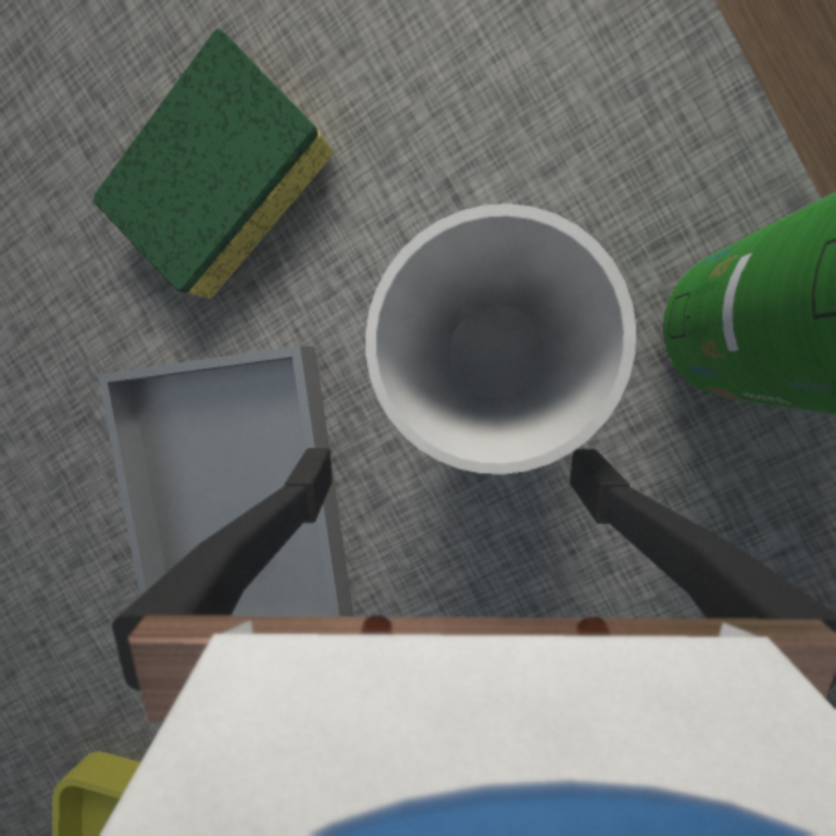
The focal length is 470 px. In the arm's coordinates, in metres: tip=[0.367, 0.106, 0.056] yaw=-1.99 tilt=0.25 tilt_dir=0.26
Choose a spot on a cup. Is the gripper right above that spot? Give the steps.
Cup: at (500, 339)
Spot straight below the gripper: (465, 434)
Error right in the image ≈ 0.016 m
Error up in the image ≈ 0.047 m
Image right, in the arm's axes = (cos(yaw), sin(yaw)) = (cos(-1.99), sin(-1.99)) = (-0.407, -0.913)
Image up, in the arm's axes = (-sin(yaw), cos(yaw)) = (0.913, -0.407)
Move = error right * image right + error up * image up = 0.016 * (-0.407, -0.913) + 0.047 * (0.913, -0.407) = (0.036, -0.034) m
New position = tip + move = (0.367, 0.106) + (0.036, -0.034) = (0.403, 0.072) m
Length of the move = sqrt(0.036^2 + (-0.034)^2) = 0.050 m
Lined up (within 0.02 m)? 0.050 >= 0.02, so no
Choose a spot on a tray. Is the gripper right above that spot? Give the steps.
Tray: at (224, 468)
Spot straight below the gripper: (465, 434)
Error right in the image ≈ -0.130 m
Error up in the image ≈ -0.022 m
Image right, in the arm's axes = (cos(yaw), sin(yaw)) = (cos(-1.99), sin(-1.99)) = (-0.407, -0.913)
Image up, in the arm's axes = (-sin(yaw), cos(yaw)) = (0.913, -0.407)
Move = error right * image right + error up * image up = -0.130 * (-0.407, -0.913) + (-0.022) * (0.913, -0.407) = (0.033, 0.128) m
New position = tip + move = (0.367, 0.106) + (0.033, 0.128) = (0.400, 0.234) m
Length of the move = sqrt(0.033^2 + 0.128^2) = 0.132 m
Lined up (within 0.02 m)? 0.132 >= 0.02, so no
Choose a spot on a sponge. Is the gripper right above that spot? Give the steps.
Sponge: at (212, 169)
Spot straight below the gripper: (465, 434)
Error right in the image ≈ -0.114 m
Error up in the image ≈ 0.123 m
Image right, in the arm's axes = (cos(yaw), sin(yaw)) = (cos(-1.99), sin(-1.99)) = (-0.407, -0.913)
Image up, in the arm's axes = (-sin(yaw), cos(yaw)) = (0.913, -0.407)
Move = error right * image right + error up * image up = -0.114 * (-0.407, -0.913) + 0.123 * (0.913, -0.407) = (0.159, 0.054) m
New position = tip + move = (0.367, 0.106) + (0.159, 0.054) = (0.526, 0.160) m
Length of the move = sqrt(0.159^2 + 0.054^2) = 0.168 m
Lined up (within 0.02 m)? 0.168 >= 0.02, so no
